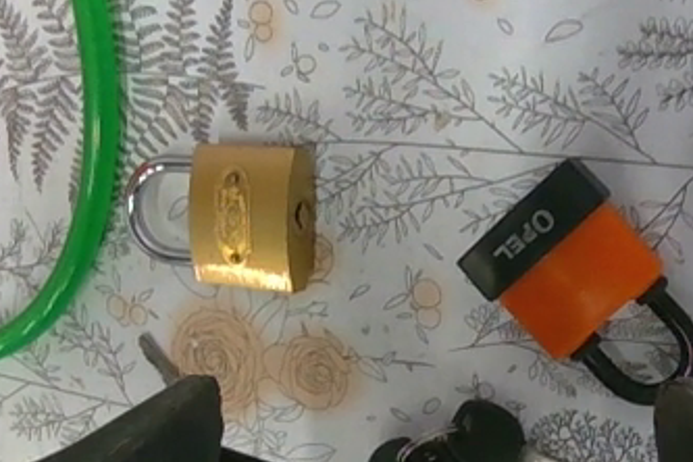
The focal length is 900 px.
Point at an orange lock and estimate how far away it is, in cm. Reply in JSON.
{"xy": [560, 259], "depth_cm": 25.3}
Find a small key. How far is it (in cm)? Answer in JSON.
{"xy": [488, 440], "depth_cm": 28.7}
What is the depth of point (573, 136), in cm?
26.9
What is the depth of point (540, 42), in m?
0.268
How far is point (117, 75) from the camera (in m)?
0.326
